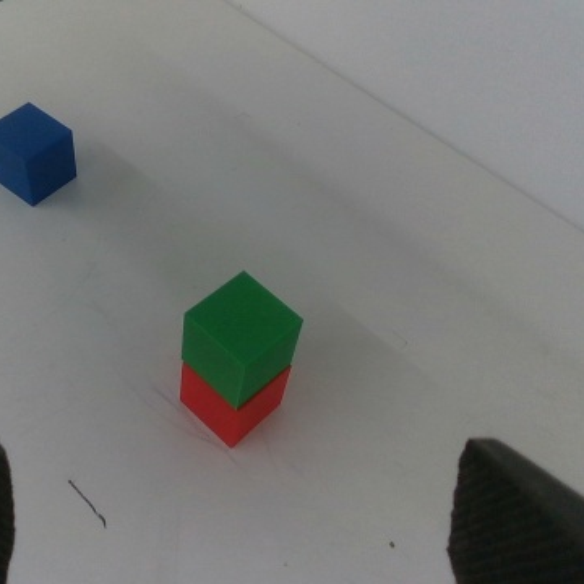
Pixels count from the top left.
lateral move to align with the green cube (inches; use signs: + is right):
+0.7
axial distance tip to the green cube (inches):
11.1
